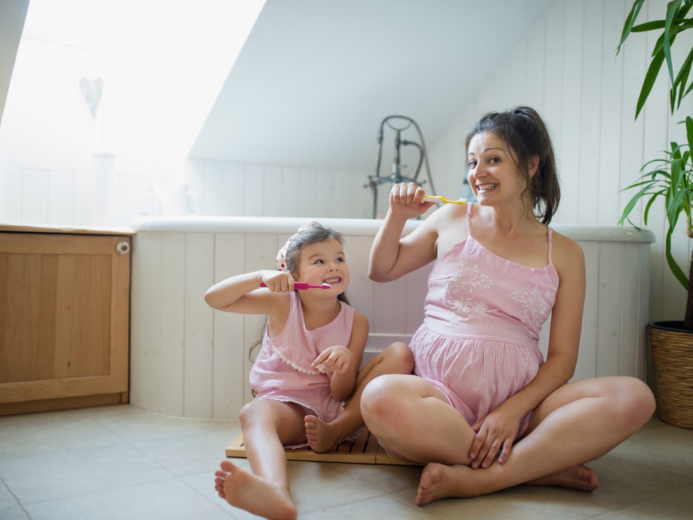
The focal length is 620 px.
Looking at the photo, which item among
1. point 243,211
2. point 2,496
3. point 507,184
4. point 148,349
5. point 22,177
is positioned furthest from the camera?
point 243,211

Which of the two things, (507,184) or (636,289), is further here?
(636,289)

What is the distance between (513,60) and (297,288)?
181cm

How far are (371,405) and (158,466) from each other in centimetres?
50

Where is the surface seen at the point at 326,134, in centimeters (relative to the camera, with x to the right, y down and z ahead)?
(-9, -58, 286)

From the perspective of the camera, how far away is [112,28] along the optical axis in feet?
8.38

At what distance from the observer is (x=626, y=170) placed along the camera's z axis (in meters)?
2.21

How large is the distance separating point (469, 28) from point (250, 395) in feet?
5.59

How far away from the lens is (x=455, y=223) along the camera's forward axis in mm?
1518

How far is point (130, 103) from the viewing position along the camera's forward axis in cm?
269

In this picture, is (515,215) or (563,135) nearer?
(515,215)

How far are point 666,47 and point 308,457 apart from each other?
1289 mm

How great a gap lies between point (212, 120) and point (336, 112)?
0.53 m

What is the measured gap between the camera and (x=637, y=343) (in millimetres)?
1836

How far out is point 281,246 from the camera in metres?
1.71

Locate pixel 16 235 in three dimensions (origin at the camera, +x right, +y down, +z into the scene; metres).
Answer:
(-0.91, -0.07, 1.74)

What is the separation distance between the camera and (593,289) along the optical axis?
1.79 m

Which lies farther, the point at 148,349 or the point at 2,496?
the point at 148,349

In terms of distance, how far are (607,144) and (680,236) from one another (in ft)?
1.53

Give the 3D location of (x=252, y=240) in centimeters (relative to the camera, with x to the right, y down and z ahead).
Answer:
(-26, -5, 171)

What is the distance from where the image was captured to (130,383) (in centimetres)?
187

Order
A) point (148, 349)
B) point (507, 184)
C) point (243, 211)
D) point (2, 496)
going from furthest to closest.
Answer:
point (243, 211)
point (148, 349)
point (507, 184)
point (2, 496)

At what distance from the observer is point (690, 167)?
203cm
